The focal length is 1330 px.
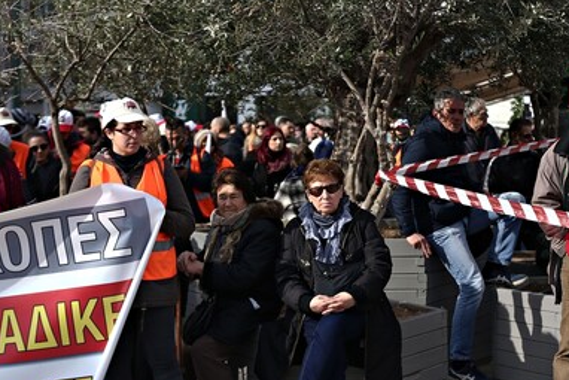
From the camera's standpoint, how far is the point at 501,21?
9180mm

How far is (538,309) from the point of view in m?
8.04

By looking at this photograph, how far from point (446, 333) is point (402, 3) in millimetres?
2351

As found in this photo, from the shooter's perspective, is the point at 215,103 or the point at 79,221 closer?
the point at 79,221

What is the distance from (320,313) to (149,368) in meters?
1.13

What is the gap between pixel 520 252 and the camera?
1262cm

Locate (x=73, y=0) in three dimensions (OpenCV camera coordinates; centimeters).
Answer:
(-157, -141, 998)

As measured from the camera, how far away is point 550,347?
793cm

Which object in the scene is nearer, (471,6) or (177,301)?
(177,301)

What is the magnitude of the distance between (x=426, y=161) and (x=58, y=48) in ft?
11.2

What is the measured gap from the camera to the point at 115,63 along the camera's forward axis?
10.8 metres

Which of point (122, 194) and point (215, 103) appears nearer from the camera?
point (122, 194)

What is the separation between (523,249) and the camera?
1340 centimetres

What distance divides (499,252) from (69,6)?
3.73 meters

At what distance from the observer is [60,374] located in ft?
21.7

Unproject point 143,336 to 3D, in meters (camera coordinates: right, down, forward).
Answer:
(-0.71, 0.73, 6.68)

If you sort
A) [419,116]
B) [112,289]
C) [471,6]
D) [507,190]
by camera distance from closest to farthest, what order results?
1. [112,289]
2. [471,6]
3. [507,190]
4. [419,116]

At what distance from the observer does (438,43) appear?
1081 cm

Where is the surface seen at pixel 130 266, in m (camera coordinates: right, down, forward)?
(-0.76, 0.37, 6.54)

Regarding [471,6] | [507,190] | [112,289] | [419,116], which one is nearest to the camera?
[112,289]

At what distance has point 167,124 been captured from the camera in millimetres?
14362

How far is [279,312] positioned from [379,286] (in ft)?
2.66

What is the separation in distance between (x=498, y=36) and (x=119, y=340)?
13.4 ft
